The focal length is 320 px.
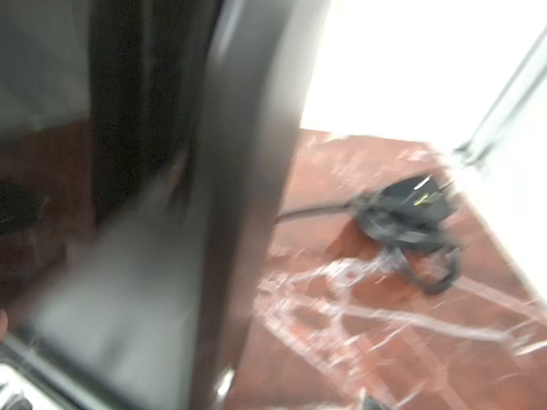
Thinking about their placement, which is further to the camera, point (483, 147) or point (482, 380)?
point (483, 147)

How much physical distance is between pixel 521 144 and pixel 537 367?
11.52 inches

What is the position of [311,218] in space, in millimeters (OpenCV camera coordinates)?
(31, 13, 312)

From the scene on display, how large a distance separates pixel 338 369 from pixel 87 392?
0.492 feet

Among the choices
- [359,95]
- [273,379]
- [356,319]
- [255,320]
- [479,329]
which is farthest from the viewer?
[359,95]

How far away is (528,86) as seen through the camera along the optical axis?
456 mm

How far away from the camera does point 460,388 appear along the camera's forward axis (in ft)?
0.746

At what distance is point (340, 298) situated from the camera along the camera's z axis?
0.833 feet

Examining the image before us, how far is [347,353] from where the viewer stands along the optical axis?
8.80 inches

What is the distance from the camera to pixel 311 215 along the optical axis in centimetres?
31.7

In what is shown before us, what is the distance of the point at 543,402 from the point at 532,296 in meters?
0.089

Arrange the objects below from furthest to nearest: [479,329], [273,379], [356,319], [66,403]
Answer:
[479,329]
[356,319]
[273,379]
[66,403]

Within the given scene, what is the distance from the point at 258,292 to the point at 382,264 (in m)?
0.111

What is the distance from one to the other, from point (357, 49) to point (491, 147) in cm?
21.0

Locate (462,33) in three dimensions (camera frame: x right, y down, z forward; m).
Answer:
(0.203, -0.178, 0.444)

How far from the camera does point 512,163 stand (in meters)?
0.477

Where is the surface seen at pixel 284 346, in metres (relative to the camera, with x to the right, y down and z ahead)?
(0.006, 0.087, 0.214)

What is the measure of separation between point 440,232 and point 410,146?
0.180 m

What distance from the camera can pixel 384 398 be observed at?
0.208 metres

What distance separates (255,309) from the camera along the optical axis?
228mm

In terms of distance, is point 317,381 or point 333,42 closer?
point 317,381

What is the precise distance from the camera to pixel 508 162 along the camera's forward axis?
0.483 metres

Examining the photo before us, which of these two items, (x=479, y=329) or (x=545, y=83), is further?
(x=545, y=83)
